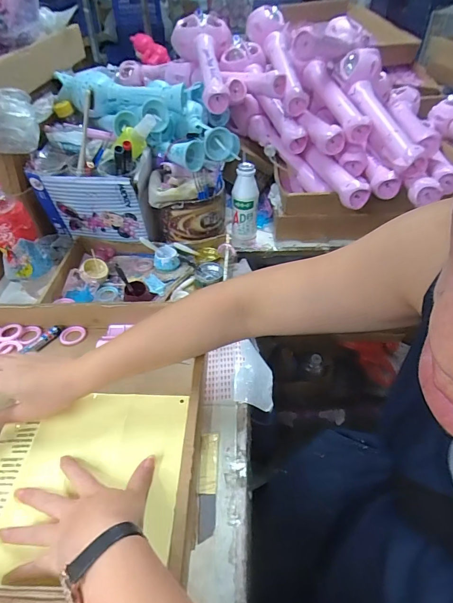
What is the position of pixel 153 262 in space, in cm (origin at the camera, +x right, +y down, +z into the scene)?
(-13.5, -7.1, 66.9)

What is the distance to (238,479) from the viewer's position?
0.40 m

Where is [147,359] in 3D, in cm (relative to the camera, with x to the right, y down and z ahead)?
(-8.8, 6.5, 40.4)

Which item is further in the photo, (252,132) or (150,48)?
(150,48)

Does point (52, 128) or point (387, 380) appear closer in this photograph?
point (52, 128)

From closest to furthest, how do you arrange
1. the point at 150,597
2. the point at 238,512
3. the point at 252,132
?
the point at 150,597 < the point at 238,512 < the point at 252,132

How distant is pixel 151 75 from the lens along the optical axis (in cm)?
122.9

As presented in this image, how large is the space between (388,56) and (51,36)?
3.212 feet

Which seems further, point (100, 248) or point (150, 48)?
point (150, 48)

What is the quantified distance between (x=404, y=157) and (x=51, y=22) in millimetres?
659

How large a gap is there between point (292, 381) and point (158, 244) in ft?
1.94

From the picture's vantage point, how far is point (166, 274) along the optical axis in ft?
2.15

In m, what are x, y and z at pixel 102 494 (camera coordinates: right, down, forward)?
(-0.116, 0.181, 0.338)

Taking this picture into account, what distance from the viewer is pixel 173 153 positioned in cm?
61.9

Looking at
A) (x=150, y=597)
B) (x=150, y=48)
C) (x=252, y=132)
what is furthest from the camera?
(x=150, y=48)

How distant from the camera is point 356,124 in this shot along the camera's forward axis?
646 mm

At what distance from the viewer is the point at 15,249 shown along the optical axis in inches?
21.43

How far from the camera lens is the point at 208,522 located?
0.36m

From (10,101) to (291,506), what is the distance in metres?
0.67

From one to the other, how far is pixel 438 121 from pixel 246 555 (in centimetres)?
97.5

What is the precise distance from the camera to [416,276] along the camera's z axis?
260mm

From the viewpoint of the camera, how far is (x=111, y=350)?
405 mm

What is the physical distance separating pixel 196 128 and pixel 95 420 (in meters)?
0.51
